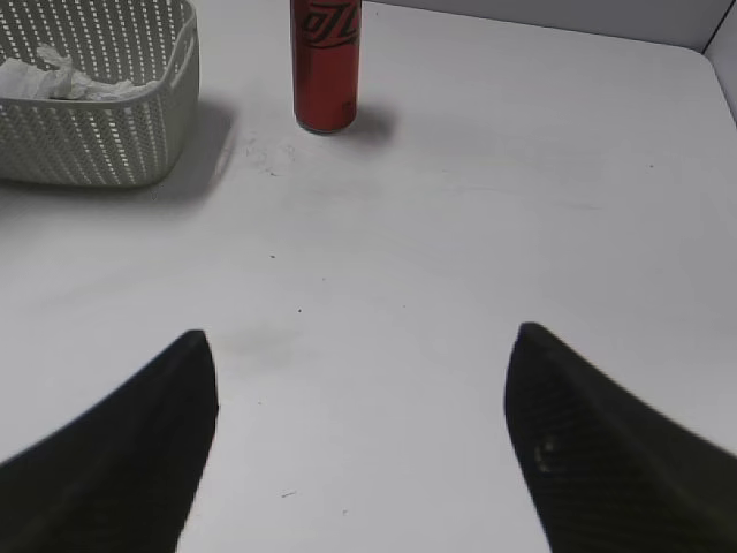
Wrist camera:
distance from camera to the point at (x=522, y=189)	46cm
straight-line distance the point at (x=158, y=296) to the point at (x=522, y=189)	29cm
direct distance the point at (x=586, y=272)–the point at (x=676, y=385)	9cm
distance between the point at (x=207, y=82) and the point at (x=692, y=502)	53cm
